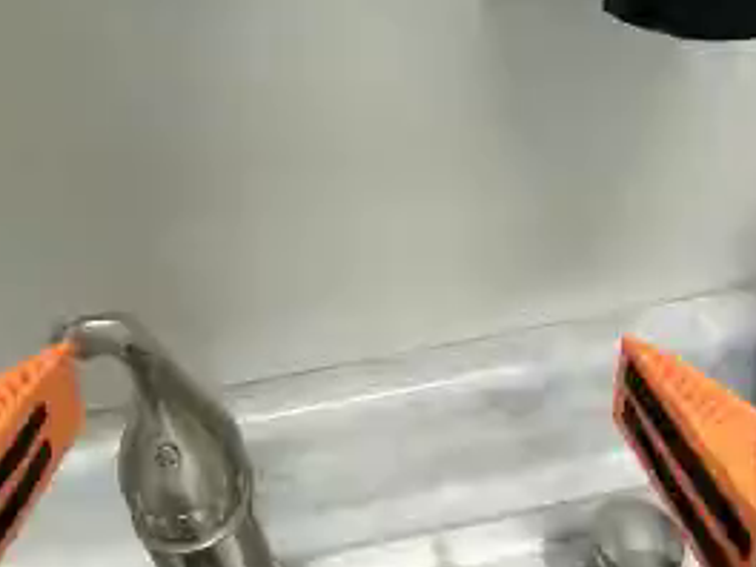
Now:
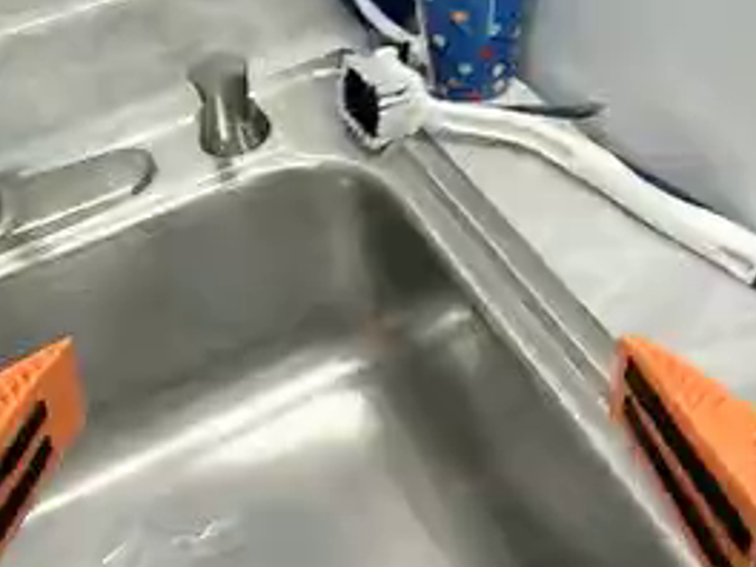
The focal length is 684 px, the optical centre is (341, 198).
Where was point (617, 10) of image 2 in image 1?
out of view
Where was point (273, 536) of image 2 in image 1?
out of view
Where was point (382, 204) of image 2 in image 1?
out of view
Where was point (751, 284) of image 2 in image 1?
out of view
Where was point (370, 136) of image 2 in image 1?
out of view
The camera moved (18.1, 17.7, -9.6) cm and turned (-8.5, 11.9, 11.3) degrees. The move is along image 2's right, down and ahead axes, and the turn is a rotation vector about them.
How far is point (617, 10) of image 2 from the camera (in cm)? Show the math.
Same point in image 1: out of view, so can't triangulate
Depth ≈ 40.8 cm
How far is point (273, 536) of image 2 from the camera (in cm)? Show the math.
Same point in image 1: out of view, so can't triangulate
Depth ≈ 50.6 cm
